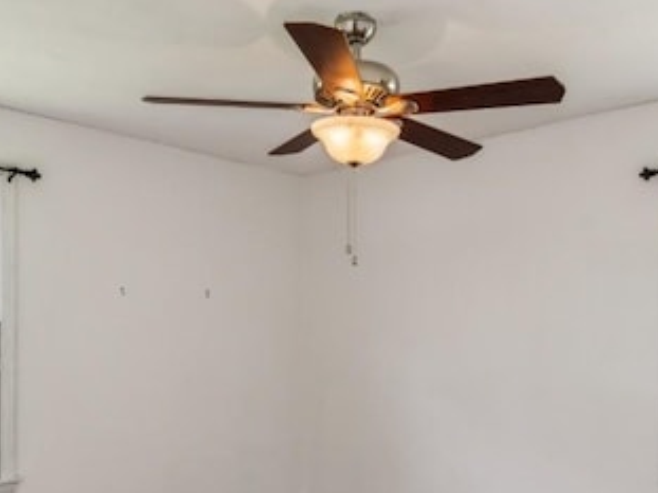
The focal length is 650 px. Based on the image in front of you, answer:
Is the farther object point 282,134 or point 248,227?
point 248,227

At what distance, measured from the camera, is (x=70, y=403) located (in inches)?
130

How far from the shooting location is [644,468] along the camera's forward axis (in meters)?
2.78

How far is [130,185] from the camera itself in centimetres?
365

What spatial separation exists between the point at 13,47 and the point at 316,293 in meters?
2.36

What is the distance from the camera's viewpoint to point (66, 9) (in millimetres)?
2240

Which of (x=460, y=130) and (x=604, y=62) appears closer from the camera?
(x=604, y=62)

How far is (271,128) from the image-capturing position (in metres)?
3.42

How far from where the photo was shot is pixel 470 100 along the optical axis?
196 cm

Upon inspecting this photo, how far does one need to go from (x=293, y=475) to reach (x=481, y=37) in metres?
3.10

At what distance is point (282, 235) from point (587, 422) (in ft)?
7.46

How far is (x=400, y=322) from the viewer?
12.7 feet

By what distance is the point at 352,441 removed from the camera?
408 cm

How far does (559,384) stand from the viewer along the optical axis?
311 cm

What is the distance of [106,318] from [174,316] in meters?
0.40

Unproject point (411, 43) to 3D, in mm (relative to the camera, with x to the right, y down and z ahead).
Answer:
(301, -714, 2372)

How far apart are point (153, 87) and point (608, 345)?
236 centimetres

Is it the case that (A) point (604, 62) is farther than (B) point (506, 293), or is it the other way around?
(B) point (506, 293)

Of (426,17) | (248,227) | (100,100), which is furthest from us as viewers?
(248,227)

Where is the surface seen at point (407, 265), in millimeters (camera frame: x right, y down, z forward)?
(478, 122, 3877)

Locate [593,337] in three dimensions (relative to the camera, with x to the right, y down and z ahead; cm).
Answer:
(128, 44, 302)

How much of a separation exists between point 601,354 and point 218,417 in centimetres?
225

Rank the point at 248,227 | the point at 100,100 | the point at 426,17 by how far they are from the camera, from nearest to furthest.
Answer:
the point at 426,17 → the point at 100,100 → the point at 248,227
